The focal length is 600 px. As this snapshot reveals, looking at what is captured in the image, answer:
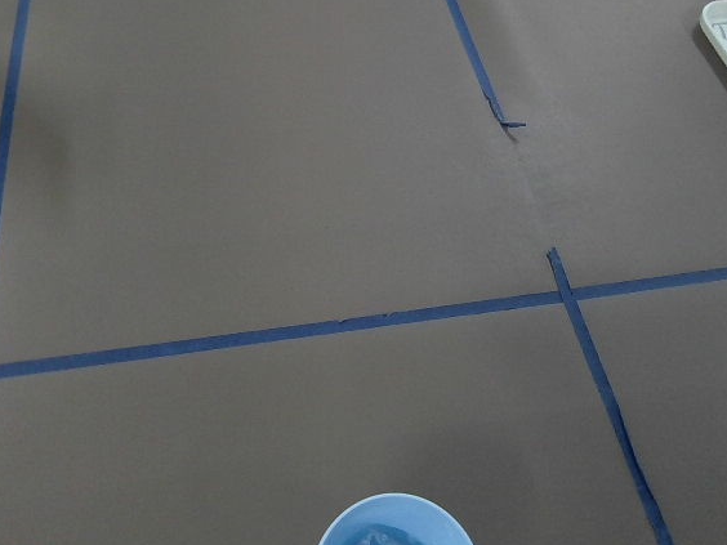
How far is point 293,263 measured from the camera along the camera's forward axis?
43.2 centimetres

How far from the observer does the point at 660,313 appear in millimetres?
431

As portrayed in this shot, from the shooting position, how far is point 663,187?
1.613 feet

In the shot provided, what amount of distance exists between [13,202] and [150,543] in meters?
0.268

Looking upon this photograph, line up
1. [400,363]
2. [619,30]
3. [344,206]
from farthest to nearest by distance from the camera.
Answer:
[619,30] → [344,206] → [400,363]

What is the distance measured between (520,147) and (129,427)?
36.6 cm

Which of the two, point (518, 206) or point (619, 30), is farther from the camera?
point (619, 30)

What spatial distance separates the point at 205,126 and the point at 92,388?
22.7 cm

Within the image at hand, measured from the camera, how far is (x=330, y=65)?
1.761 ft

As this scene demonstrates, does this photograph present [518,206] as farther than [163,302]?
Yes

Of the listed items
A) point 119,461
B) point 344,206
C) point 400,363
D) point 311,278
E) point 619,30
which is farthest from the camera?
point 619,30

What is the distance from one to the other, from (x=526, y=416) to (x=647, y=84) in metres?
0.351

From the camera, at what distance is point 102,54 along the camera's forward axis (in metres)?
0.523

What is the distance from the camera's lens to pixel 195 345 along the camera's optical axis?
395 millimetres

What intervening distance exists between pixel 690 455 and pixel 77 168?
1.566ft

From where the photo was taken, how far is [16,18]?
538 millimetres

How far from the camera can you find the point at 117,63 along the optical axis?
20.44 inches

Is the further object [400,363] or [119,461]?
[400,363]

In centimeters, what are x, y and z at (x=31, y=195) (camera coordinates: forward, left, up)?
(44.5, 24.6, 5.7)

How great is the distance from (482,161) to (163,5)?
1.083 feet

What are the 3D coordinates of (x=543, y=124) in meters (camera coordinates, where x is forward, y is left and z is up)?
(0.518, -0.155, 0.128)

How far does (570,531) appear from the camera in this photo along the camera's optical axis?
0.351 m

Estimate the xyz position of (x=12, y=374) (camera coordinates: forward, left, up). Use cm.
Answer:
(37.6, 22.1, -6.4)
